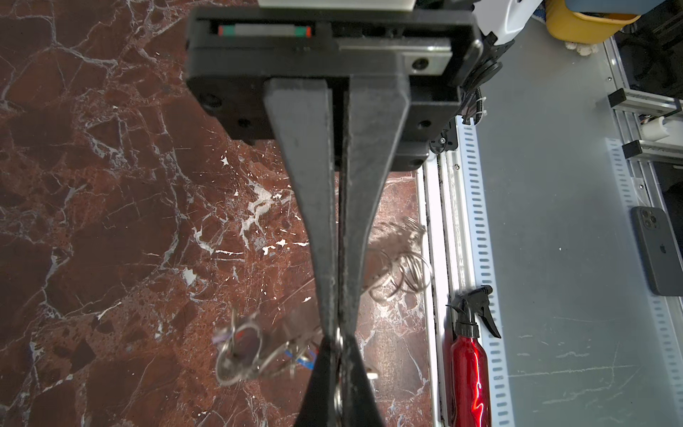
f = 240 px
Q: Estimate how far from the lens the spot at x=95, y=309 is.
Options: 55.0 cm | 15.0 cm | 28.7 cm
A: 28.7 cm
Q: What distance separates the spot at x=269, y=383 from the camera?
Options: 12.7 cm | 30.6 cm | 19.7 cm
A: 30.6 cm
Q: Quick one: depth of the spot at x=530, y=323?
Options: 20.4 cm | 10.5 cm | 39.3 cm | 5.5 cm
A: 39.3 cm
